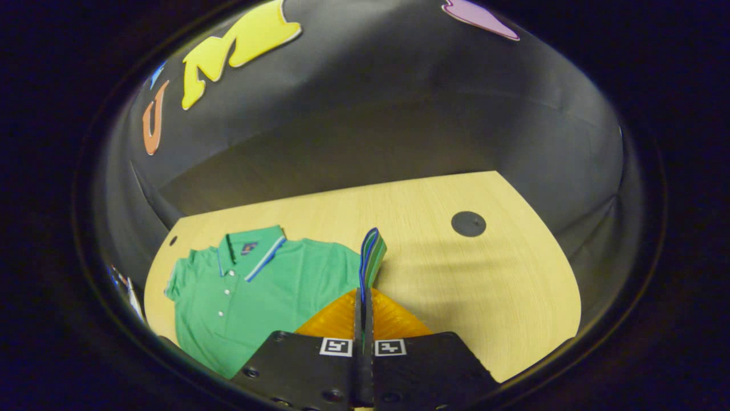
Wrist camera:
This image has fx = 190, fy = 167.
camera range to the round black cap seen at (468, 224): 24.4 cm.
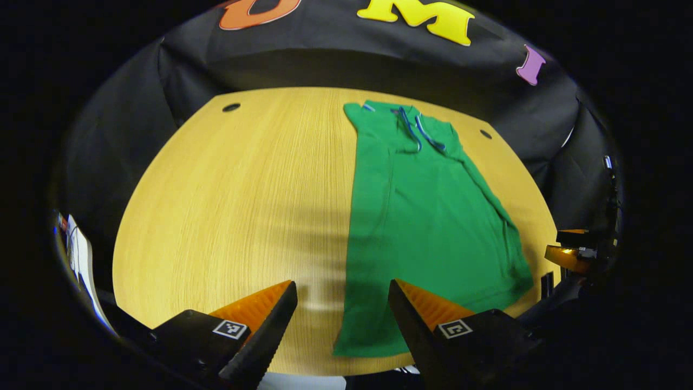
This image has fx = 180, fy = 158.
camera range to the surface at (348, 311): 13.8 cm.
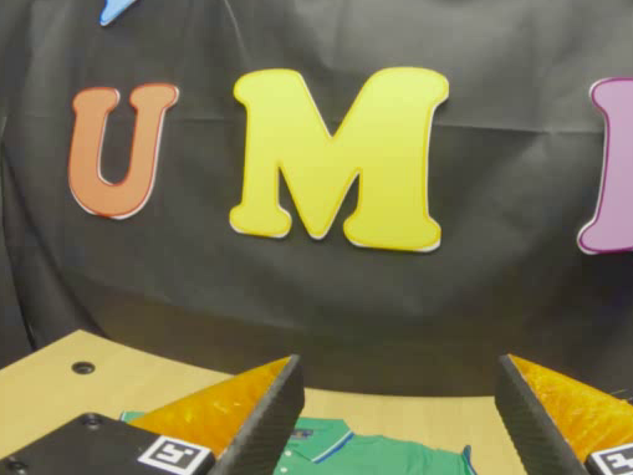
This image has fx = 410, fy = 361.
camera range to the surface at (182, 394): 69.0 cm.
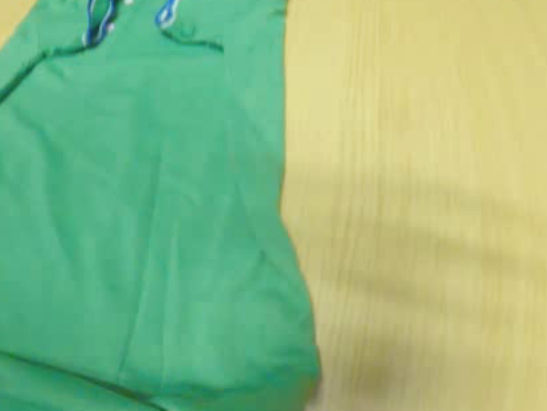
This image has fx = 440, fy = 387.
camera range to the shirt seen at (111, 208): 23.4 cm.
